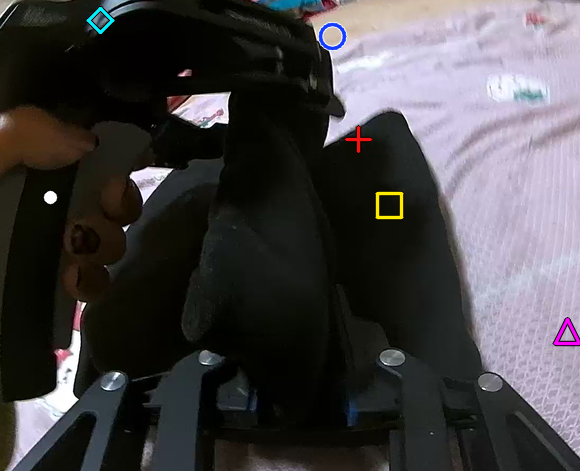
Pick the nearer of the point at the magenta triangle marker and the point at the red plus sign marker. The point at the magenta triangle marker, by the look of it.
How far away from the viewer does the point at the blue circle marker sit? The camera is 76.0cm from the point at the blue circle marker.
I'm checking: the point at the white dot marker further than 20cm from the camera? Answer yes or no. no
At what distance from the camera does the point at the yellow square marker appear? Close to 18.0cm.
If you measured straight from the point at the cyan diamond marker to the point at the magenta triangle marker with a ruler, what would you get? It's about 20.4cm.
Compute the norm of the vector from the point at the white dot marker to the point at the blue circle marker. Best guess: 87.8cm.
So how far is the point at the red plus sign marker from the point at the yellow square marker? Around 8.1cm, point to point.
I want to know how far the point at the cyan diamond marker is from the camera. About 7.0cm from the camera.
